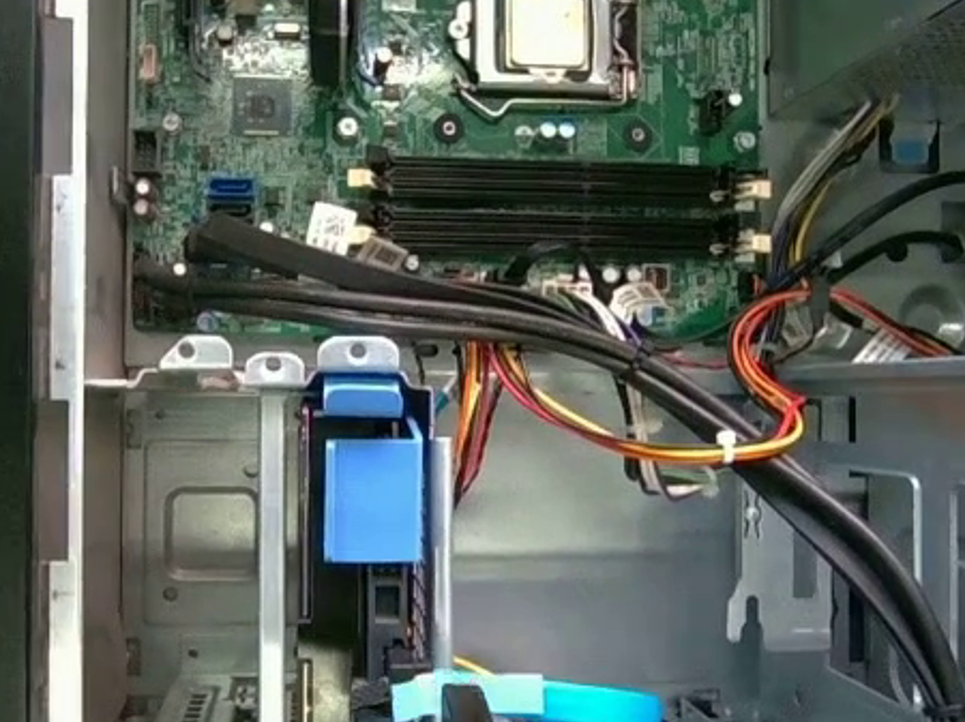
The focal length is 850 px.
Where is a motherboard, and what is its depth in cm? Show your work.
Pixel: (468, 69)
Endpoints: (131, 97), (758, 97)
Size in pixels = 758 - 131 = 627 px
Real size ≈ 24.7 cm
Depth = focal length × real size / size in pixels = 850 × 24.7 / 627 = 33.5 cm
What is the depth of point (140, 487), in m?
0.329
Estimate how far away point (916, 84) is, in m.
0.311
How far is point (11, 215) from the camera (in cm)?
16.0
